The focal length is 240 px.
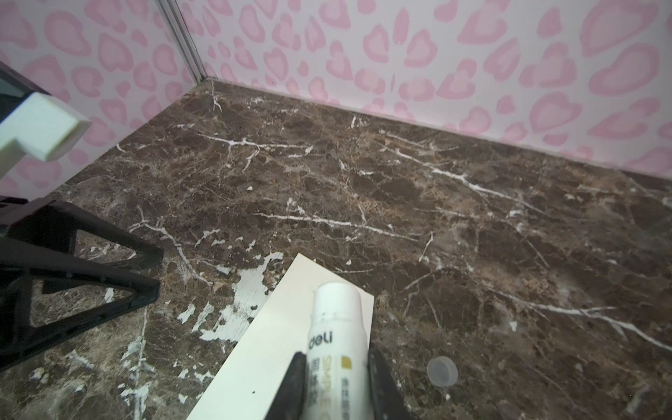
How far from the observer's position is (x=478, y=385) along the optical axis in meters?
0.259

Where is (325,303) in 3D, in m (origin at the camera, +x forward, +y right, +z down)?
(0.101, -0.004, 0.038)

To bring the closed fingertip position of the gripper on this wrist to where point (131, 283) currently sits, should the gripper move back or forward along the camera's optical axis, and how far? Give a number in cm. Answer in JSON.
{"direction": "forward", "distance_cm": 6.1}

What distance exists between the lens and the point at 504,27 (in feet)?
1.266

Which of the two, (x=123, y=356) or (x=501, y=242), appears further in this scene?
(x=501, y=242)

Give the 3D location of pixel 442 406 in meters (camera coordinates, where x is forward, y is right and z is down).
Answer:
(0.251, 0.116, 0.195)

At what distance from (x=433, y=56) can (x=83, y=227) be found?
0.555 metres

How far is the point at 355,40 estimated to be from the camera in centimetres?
49.2

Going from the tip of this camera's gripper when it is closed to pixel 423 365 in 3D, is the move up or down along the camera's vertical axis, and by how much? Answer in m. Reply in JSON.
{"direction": "down", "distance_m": 0.117}

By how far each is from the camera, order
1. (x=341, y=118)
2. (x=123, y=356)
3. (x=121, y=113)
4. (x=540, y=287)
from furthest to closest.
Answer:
(x=121, y=113) → (x=341, y=118) → (x=540, y=287) → (x=123, y=356)

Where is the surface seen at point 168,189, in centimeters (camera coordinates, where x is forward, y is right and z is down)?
(45.0, -31.6, -3.9)

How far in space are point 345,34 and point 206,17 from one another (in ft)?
1.254

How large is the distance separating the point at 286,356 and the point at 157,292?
0.172 m

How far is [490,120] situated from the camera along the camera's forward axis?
19.32 inches

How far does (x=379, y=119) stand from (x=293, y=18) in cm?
27.6

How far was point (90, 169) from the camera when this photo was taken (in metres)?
0.492

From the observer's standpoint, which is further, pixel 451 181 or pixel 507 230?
pixel 451 181

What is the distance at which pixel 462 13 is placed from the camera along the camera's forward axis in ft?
1.298

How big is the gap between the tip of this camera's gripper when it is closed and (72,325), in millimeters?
161

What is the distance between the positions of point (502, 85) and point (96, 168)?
2.714ft

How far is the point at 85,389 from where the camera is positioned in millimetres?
275

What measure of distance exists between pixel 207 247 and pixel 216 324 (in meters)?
0.116

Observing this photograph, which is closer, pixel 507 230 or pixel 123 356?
pixel 123 356

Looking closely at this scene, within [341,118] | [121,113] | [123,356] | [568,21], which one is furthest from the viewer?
[121,113]

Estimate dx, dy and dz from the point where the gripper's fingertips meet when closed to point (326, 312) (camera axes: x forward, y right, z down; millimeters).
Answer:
(4, -2, -11)

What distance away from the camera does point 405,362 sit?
10.81 inches

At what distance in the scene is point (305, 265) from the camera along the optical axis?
13.56 inches
